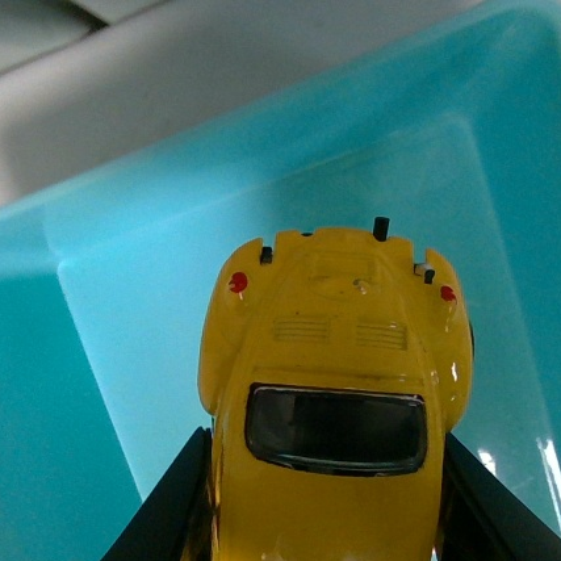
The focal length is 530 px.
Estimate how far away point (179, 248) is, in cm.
27.0
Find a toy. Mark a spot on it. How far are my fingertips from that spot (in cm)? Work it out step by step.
Where the fingertips would meet: pixel (308, 433), depth ≈ 10.2 cm
Toy: pixel (329, 434), depth ≈ 7.5 cm
Ahead = object depth − fingertip depth = 7.5 − 10.2 = -2.7 cm
Right of the fingertips ≈ 0.1 cm
Down from the fingertips ≈ -0.5 cm
Straight-line distance = √(ahead² + right² + down²) = √((-2.7)² + 0.1² + (-0.5)²) = 2.7 cm
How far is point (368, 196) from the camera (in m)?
0.245
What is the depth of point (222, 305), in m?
0.084
